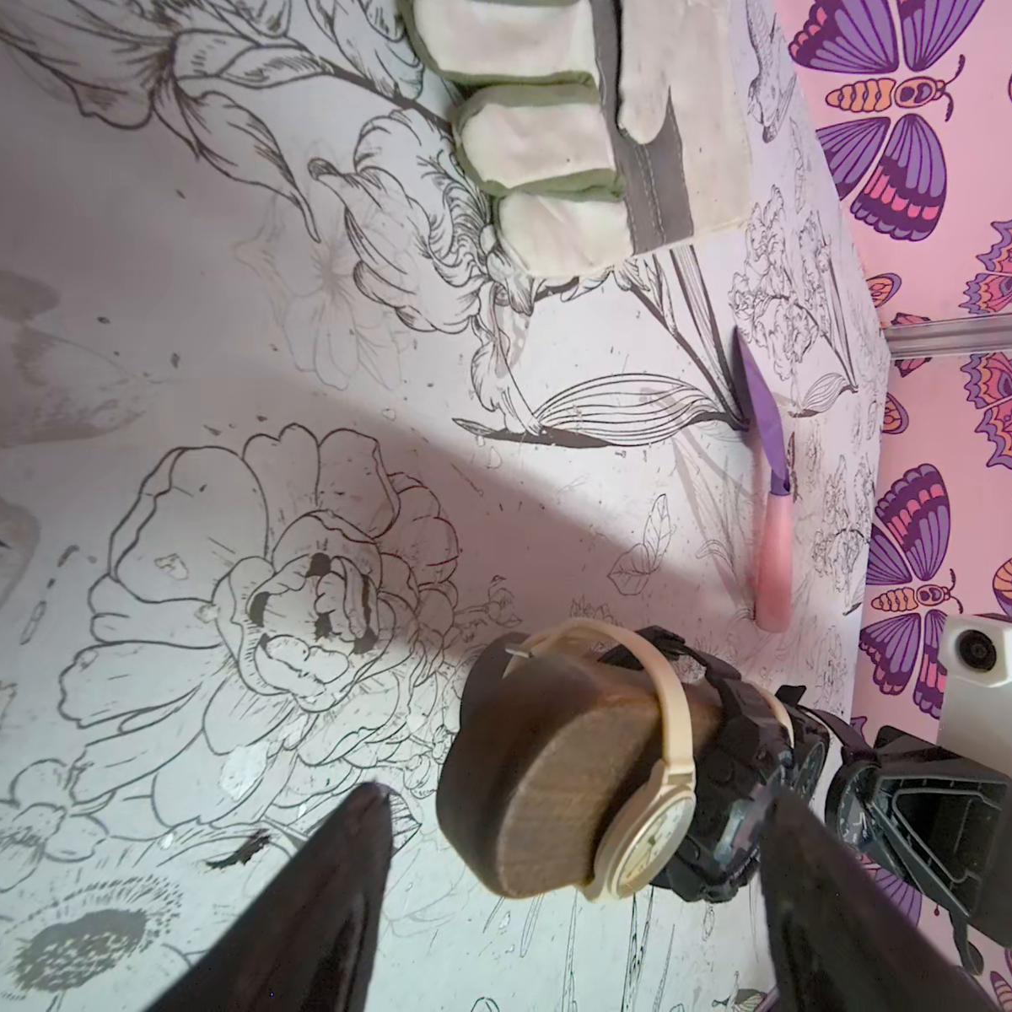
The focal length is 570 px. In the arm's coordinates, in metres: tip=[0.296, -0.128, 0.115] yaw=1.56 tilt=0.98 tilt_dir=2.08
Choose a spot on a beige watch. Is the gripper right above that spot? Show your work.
Beige watch: at (650, 833)
Going straight down, the gripper lands at: (280, 679)
Offset right in the image: about 0.046 m
Offset up in the image: about -0.031 m
Image right, in the arm's axes = (cos(yaw), sin(yaw)) = (cos(1.56), sin(1.56)) = (0.011, 1.000)
Image up, in the arm's axes = (-sin(yaw), cos(yaw)) = (-1.000, 0.011)
Move = offset right * image right + offset up * image up = 0.046 * (0.011, 1.000) + (-0.031) * (-1.000, 0.011) = (0.032, 0.046) m
Goal = tip + move = (0.296, -0.128) + (0.032, 0.046) = (0.328, -0.082) m
Length of the move = sqrt(0.032^2 + 0.046^2) = 0.056 m
Lined up (within 0.02 m)? 0.056 >= 0.02, so no
